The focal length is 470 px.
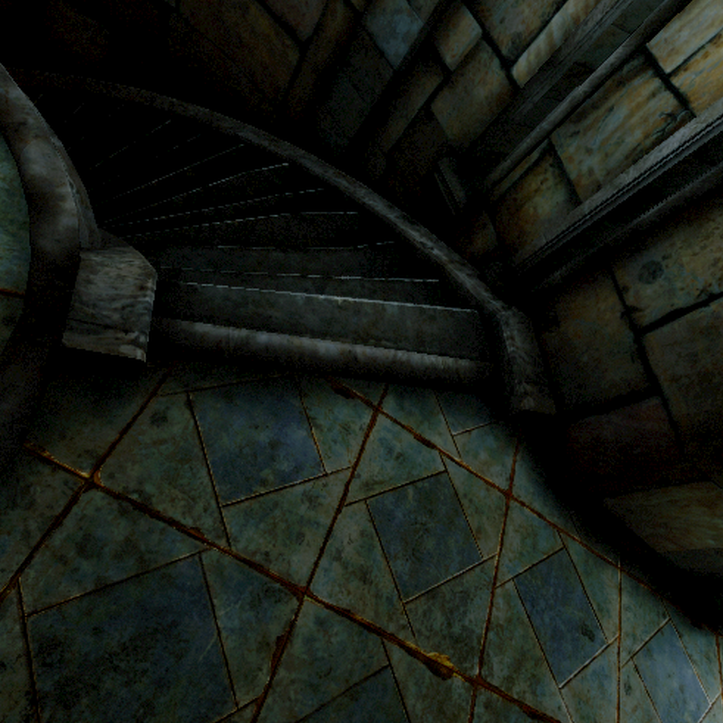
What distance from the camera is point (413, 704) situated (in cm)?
196

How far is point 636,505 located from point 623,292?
3.88ft

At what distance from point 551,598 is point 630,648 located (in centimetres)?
64

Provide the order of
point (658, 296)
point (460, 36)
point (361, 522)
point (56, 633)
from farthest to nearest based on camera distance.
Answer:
point (460, 36), point (658, 296), point (361, 522), point (56, 633)

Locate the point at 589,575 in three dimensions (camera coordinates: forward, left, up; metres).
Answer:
(2.76, -1.34, -1.25)

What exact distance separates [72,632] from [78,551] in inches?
9.6

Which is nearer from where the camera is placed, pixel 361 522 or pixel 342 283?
pixel 361 522

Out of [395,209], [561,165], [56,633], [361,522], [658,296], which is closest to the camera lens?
[56,633]

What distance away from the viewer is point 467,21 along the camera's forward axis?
3170 millimetres

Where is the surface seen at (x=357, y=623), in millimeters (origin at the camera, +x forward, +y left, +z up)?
(1977, 17, -1100)

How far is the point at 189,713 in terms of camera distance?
158cm

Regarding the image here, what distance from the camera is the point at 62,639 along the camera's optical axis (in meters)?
1.50

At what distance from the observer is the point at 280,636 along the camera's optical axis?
181 cm

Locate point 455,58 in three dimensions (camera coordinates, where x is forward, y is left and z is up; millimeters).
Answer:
(3318, -665, 2135)

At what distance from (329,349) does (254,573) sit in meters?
1.07

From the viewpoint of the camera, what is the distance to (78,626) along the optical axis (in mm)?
1529

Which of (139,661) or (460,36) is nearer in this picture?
(139,661)

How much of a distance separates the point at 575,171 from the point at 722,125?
0.75 m

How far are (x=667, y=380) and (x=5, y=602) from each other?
112 inches

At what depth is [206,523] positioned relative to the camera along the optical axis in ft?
6.04

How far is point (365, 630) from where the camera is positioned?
1.98m

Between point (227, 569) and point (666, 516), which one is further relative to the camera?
point (666, 516)

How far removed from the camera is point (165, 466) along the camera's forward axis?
1.85m
